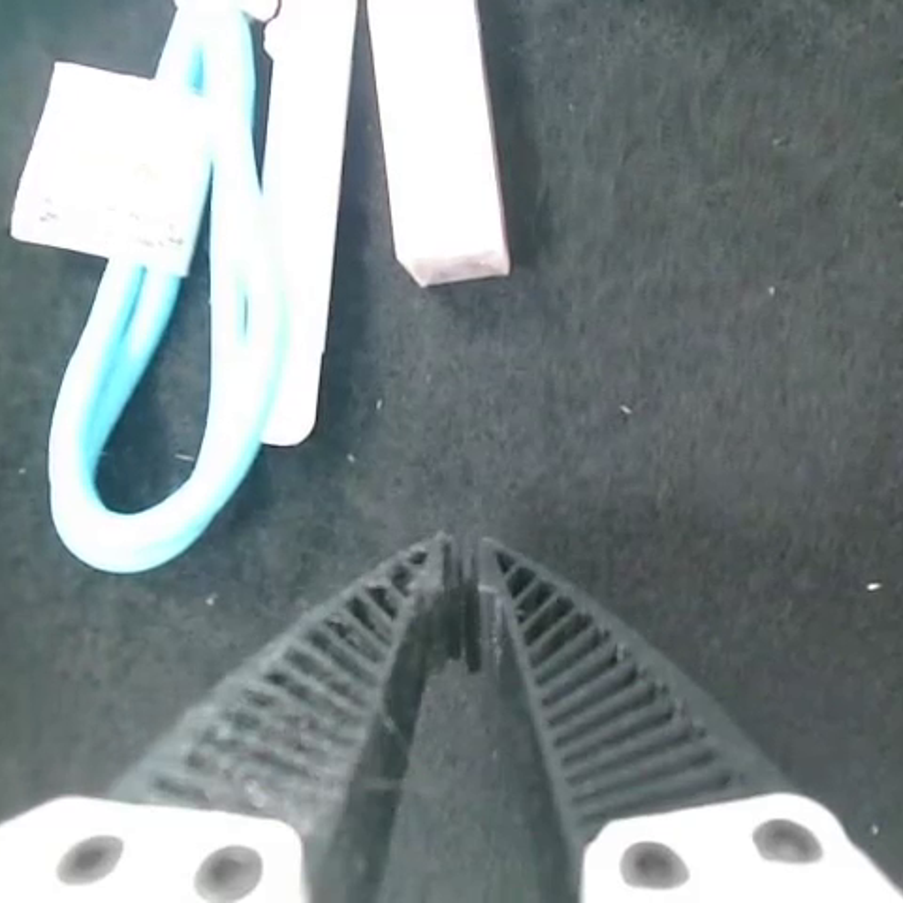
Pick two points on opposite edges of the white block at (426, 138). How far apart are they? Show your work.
True size: about 1.7 cm
Edges: (383, 144), (492, 131)
Size in the image = sqrt((492 - 383)^2 + (144 - 131)^2) = 110 px
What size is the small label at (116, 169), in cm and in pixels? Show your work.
True size: about 3.2 cm
Edges: (98, 255), (137, 77)
Size in the image = sqrt((137 - 98)^2 + (255 - 77)^2) = 182 px
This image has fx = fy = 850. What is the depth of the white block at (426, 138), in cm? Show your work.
Depth = focal length * true size / size in the image = 850 * 1.7 / 110 = 13.1 cm
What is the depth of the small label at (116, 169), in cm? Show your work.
Depth = focal length * true size / size in the image = 850 * 3.2 / 182 = 14.9 cm
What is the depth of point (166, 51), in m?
0.150
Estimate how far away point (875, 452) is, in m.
0.138
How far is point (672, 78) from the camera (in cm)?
14.5
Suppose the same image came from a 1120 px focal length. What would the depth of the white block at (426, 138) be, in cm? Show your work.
Depth = focal length * true size / size in the image = 1120 * 1.7 / 110 = 17.3 cm
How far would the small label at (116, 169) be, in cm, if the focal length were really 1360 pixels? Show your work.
Depth = focal length * true size / size in the image = 1360 * 3.2 / 182 = 23.9 cm
